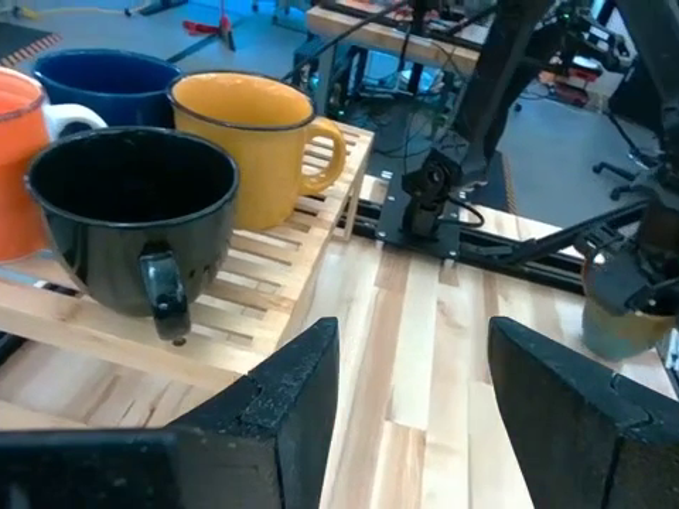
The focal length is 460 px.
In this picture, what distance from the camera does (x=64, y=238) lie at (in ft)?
0.814

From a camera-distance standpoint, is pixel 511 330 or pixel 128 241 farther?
pixel 128 241

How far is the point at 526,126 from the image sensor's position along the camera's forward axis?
406.4 centimetres

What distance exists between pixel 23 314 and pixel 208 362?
4.67 inches

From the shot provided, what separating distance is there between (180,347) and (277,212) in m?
0.148

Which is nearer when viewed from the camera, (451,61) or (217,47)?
(451,61)

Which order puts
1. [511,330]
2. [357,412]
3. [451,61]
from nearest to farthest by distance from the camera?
[511,330] → [357,412] → [451,61]

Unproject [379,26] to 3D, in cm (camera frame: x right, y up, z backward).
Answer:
(16.7, 93.8, -187.4)

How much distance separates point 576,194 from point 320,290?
3.046 meters

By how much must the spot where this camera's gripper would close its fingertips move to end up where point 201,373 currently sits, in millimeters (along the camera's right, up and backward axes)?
(-104, -54, -183)

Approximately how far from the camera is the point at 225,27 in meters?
4.278

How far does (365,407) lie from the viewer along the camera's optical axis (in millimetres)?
480

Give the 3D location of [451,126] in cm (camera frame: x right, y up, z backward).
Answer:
(14.8, 16.8, -59.3)

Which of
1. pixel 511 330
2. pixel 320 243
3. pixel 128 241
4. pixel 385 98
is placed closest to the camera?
pixel 511 330

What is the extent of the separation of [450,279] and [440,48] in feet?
4.752

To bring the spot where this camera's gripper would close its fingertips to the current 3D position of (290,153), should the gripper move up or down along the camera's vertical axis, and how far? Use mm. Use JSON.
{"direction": "up", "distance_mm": 99}

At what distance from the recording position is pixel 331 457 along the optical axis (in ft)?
1.416

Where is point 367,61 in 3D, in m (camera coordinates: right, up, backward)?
(0.194, 1.333, -3.160)

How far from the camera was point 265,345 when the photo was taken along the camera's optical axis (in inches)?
11.96

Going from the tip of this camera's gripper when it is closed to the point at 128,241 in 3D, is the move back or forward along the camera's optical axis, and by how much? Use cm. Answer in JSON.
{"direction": "forward", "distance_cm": 13.6}

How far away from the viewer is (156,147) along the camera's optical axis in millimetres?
305

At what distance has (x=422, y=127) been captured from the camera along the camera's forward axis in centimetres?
310.6

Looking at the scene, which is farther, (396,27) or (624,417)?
(396,27)

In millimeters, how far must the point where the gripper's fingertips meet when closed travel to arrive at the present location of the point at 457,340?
496

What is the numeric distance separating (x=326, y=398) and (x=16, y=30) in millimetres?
4426

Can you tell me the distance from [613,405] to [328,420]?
5.2 centimetres

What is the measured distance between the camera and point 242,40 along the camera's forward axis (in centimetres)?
433.7
